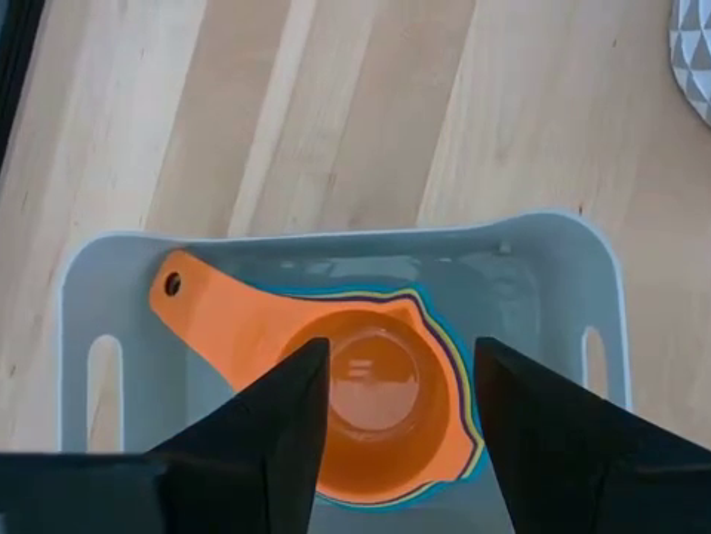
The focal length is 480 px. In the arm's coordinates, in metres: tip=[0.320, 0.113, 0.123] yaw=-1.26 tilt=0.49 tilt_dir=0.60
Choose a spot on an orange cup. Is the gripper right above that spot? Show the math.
Orange cup: pixel (366, 389)
Going straight down, the gripper lands at: (411, 346)
Gap right in the image ≈ -0.017 m
Gap up in the image ≈ -0.016 m
Image right, in the arm's axes = (cos(yaw), sin(yaw)) = (cos(-1.26), sin(-1.26)) = (0.306, -0.952)
Image up, in the arm's axes = (-sin(yaw), cos(yaw)) = (0.952, 0.306)
Move = gap right × image right + gap up × image up = -0.017 × (0.306, -0.952) + (-0.016) × (0.952, 0.306) = (-0.020, 0.011) m
Target = tip + move = (0.320, 0.113) + (-0.020, 0.011) = (0.300, 0.124) m
Distance to move = √((-0.020)² + 0.011²) = 0.023 m
Lined up (within 0.02 m)? 0.023 ≥ 0.02, so no
